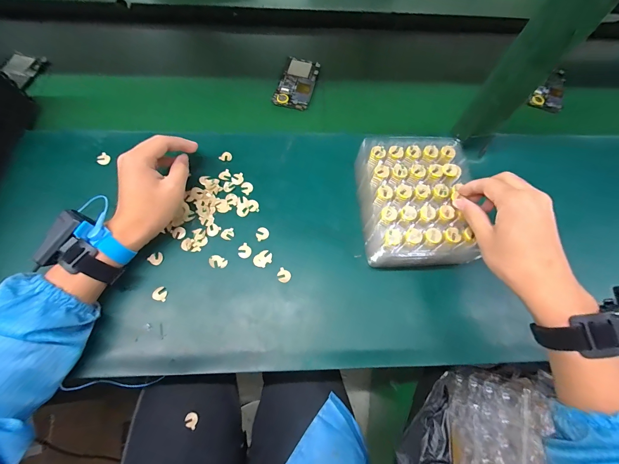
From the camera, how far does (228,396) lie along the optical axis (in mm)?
471

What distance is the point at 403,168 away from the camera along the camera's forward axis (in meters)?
0.39

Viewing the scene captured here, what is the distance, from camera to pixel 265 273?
0.39 meters

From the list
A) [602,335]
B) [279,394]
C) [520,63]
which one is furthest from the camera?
[279,394]

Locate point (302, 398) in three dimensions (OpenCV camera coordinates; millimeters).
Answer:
(-11, 288, 499)

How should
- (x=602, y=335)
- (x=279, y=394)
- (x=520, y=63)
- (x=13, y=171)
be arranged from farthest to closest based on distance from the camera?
(x=279, y=394) → (x=13, y=171) → (x=520, y=63) → (x=602, y=335)

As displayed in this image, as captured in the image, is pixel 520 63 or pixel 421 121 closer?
pixel 520 63

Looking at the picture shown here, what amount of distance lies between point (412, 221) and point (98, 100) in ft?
2.01

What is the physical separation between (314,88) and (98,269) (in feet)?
1.49

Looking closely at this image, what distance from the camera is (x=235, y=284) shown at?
38.8 cm

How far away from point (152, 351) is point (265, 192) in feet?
0.83

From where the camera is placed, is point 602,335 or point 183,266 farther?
point 183,266

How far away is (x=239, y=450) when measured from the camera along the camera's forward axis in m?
0.49

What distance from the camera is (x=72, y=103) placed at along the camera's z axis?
530 millimetres

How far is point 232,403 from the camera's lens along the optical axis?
471 millimetres

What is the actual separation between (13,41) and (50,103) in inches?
8.65

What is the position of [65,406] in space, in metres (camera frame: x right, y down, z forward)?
(-0.583, 0.417, 0.690)

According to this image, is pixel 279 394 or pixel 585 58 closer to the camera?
pixel 279 394

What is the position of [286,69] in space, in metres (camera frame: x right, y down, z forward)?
(-0.044, -0.315, 0.558)

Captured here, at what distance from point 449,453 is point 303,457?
220 mm

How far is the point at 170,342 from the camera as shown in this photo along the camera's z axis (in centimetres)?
35.5

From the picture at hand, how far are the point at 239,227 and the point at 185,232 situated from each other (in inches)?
3.01

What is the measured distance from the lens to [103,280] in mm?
349
